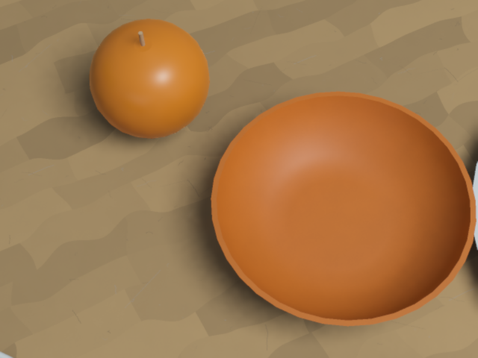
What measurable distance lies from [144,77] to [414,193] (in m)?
0.167

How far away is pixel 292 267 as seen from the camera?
1.516 ft

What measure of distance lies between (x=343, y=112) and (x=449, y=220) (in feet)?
0.289

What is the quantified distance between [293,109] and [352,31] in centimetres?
9.6

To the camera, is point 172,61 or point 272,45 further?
point 272,45

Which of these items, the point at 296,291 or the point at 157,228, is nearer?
the point at 296,291

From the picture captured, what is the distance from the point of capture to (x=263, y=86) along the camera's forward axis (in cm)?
52.8

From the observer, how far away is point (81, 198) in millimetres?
492

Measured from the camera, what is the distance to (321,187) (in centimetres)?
48.6

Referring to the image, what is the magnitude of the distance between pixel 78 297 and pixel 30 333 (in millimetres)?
32

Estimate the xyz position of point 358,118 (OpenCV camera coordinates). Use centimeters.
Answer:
(7.1, -3.6, 48.8)

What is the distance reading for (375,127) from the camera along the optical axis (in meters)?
0.488

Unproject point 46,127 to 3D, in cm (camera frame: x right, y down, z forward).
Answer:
(-12.0, -3.2, 51.7)

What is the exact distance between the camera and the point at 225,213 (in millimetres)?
456

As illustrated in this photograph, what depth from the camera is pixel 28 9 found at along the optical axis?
564 millimetres

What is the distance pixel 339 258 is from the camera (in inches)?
18.27

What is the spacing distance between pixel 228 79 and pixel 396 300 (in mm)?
182

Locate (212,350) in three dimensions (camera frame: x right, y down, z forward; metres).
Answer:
(-0.014, 0.092, 0.444)

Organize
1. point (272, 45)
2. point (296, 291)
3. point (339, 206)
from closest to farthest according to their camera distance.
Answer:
point (296, 291), point (339, 206), point (272, 45)

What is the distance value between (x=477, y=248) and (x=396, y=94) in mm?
119

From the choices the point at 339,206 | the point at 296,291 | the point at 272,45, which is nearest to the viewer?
the point at 296,291

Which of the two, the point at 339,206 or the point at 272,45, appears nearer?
the point at 339,206

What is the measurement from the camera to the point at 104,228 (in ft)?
1.580
